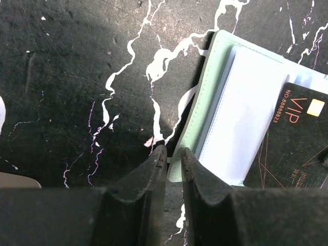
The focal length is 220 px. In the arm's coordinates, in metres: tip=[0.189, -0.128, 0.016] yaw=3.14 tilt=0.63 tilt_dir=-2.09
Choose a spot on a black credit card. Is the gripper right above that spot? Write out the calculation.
Black credit card: at (304, 138)
Where the gripper would land: (171, 149)
Offset right in the picture ≈ 0.091 m
Offset up in the picture ≈ 0.005 m
Picture right, in the arm's axes = (cos(yaw), sin(yaw)) = (cos(3.14), sin(3.14)) = (-1.000, 0.002)
Picture up, in the arm's axes = (-sin(yaw), cos(yaw)) = (-0.002, -1.000)
Move = offset right · picture right + offset up · picture up = 0.091 · (-1.000, 0.002) + 0.005 · (-0.002, -1.000) = (-0.091, -0.005) m
New position = tip + move = (0.189, -0.128) + (-0.091, -0.005) = (0.098, -0.133) m
Distance to move = √((-0.091)² + (-0.005)²) = 0.091 m
Lined up (within 0.02 m)? 0.091 ≥ 0.02, so no
